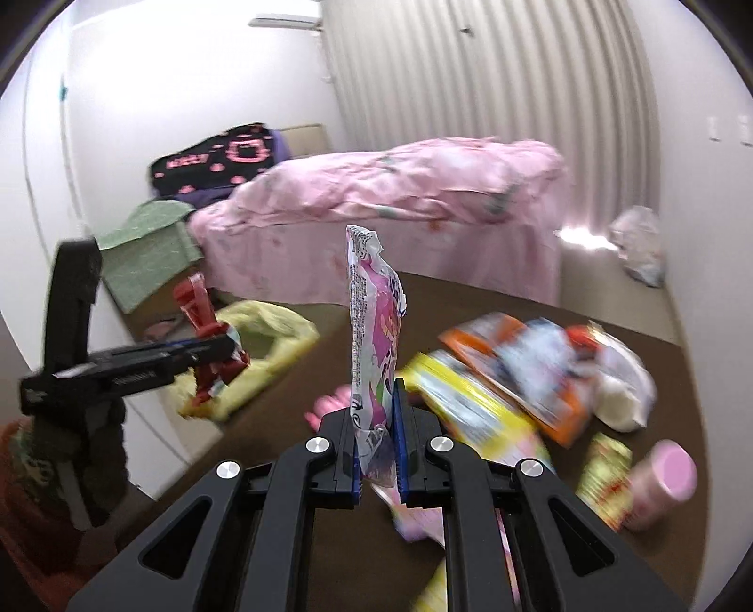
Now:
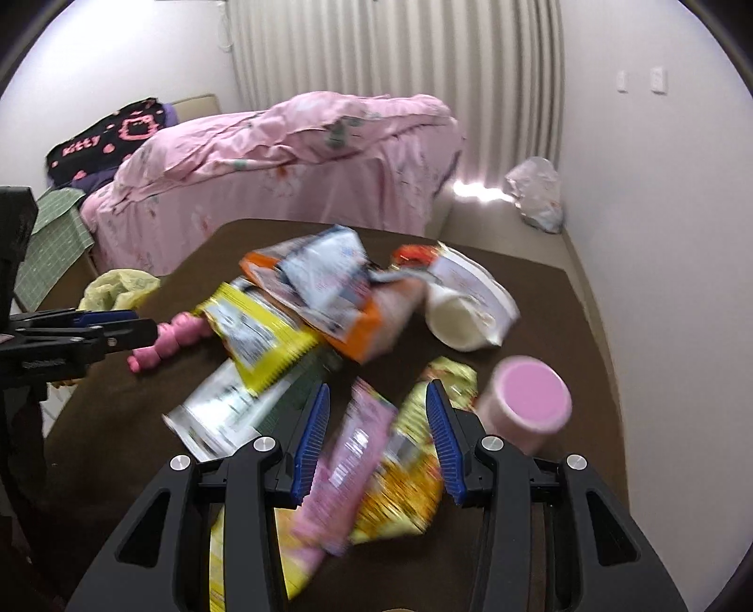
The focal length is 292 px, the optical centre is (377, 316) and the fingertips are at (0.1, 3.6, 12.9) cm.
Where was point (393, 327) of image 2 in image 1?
[585, 416]
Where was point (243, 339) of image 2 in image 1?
[468, 421]
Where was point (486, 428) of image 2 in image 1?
[640, 496]
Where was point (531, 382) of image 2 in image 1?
[677, 465]
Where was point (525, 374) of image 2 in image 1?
[675, 459]
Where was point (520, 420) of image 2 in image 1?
[670, 493]
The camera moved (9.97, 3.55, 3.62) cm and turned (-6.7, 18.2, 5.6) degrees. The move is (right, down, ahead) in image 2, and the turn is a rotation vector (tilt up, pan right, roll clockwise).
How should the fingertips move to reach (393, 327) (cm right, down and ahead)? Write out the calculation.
In image 1: (585, 416)
Lens distortion: too large to triangulate
Estimated depth ≈ 20.9 cm
Right of the camera = (x − centre x) × depth / focal length = (393 − 377) × 20.9 / 292 = 1.1 cm
Down from the camera = (y − centre y) × depth / focal length = (327 − 316) × 20.9 / 292 = 0.8 cm
Offset = (right, down, depth) − fingertips = (1.1, 0.8, 20.9) − (0.1, 3.6, 12.9) = (1.0, -2.8, 8.0) cm
Between the fingers? no
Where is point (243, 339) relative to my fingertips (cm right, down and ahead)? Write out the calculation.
In image 1: (468, 421)
Lens distortion: too large to triangulate
Estimated depth ≈ 18.2 cm
Right of the camera ≈ -9.1 cm
Down from the camera ≈ 1.6 cm
Offset = (right, down, depth) − fingertips = (-9.1, 1.6, 18.2) − (0.1, 3.6, 12.9) = (-9.2, -2.0, 5.3) cm
Between the fingers? no
